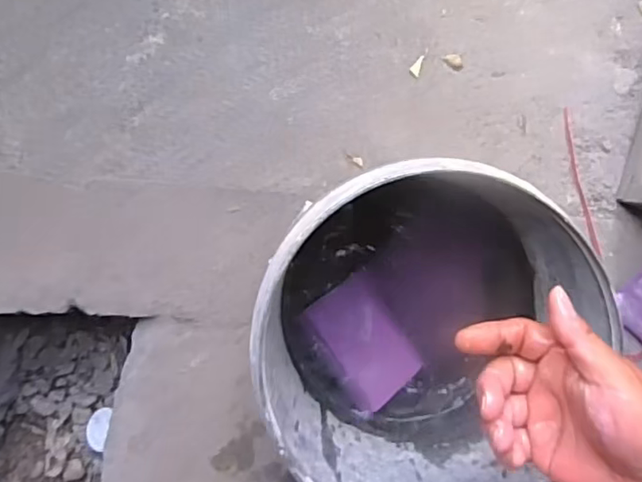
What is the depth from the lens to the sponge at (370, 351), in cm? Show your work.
Edge pixels: (329, 291), (395, 396)
Physical size across the line of sight: about 14.0 cm
Apparent size = sqrt((395 - 329)^2 + (396 - 291)^2) = 124 px
Focal length: about 570 px
Depth = focal length * physical size / apparent size = 570 * 14.0 / 124 = 64.4 cm
